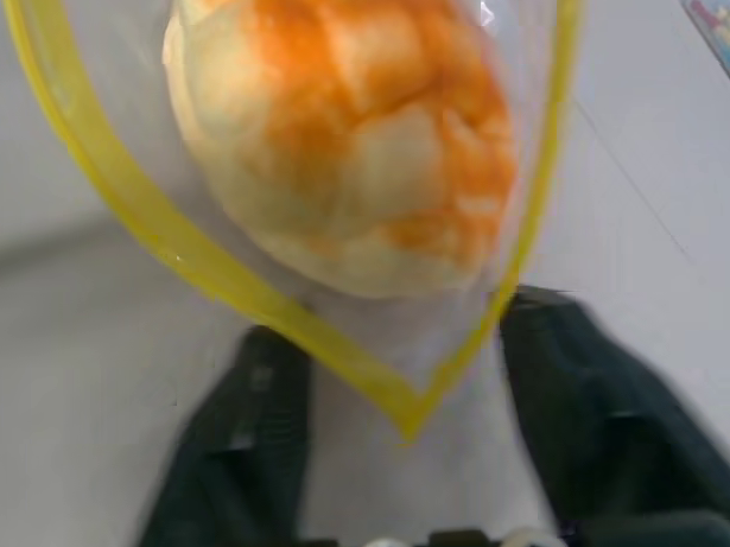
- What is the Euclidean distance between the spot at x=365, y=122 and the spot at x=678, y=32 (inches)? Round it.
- 11 in
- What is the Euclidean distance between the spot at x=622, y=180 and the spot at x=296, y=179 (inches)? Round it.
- 6 in
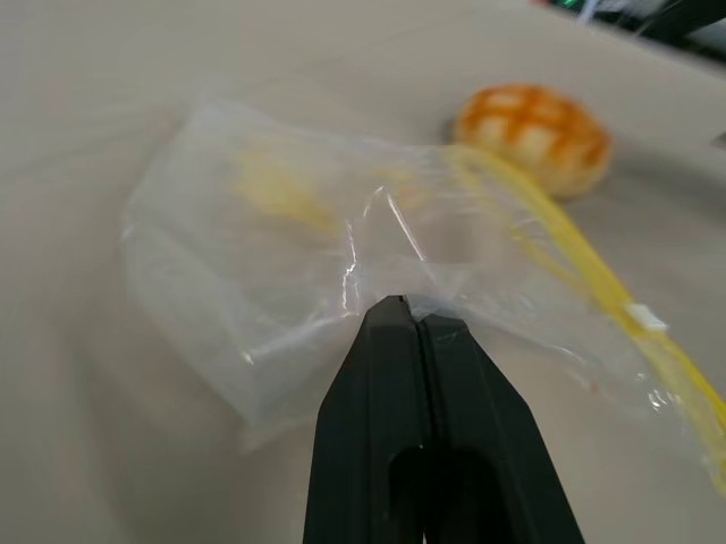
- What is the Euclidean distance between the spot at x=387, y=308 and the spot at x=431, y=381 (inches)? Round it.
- 1 in
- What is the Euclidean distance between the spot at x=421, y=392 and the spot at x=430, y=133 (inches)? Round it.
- 8 in
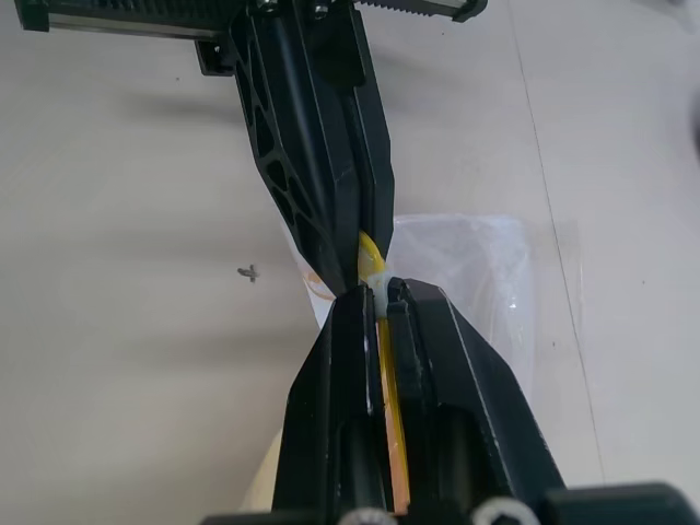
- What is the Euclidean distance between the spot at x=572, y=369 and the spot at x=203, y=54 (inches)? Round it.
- 10 in
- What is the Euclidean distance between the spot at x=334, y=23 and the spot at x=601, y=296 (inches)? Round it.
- 10 in
